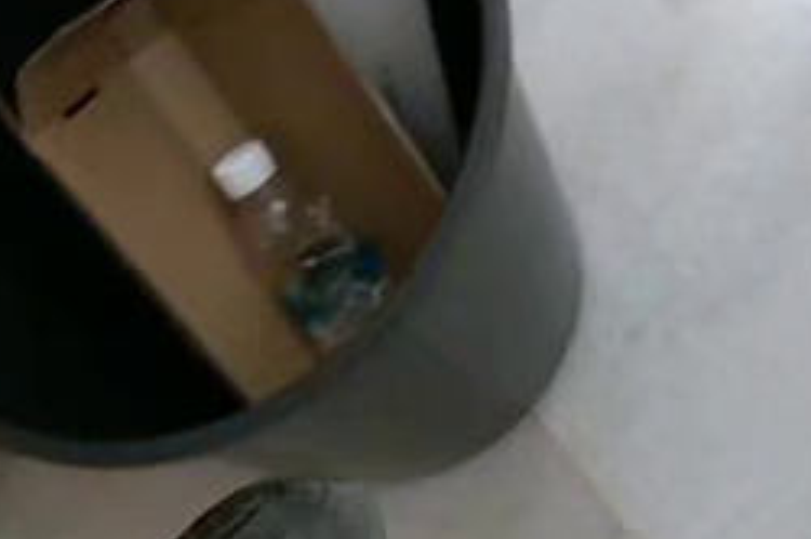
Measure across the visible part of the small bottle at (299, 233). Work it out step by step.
Real size ~ 5.3 cm
Edge pixels: (259, 274), (330, 203)
Apparent size = sqrt((330 - 259)**2 + (274 - 203)**2) = 100 px
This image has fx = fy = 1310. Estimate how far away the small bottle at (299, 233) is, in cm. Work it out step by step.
Distance from the camera = focal length * real size / apparent size = 1310 * 5.3 / 100 = 69.4 cm
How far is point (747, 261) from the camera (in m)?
0.73
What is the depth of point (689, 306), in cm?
73.7
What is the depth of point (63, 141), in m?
0.60
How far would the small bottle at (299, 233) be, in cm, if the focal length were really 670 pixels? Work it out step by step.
Distance from the camera = focal length * real size / apparent size = 670 * 5.3 / 100 = 35.5 cm
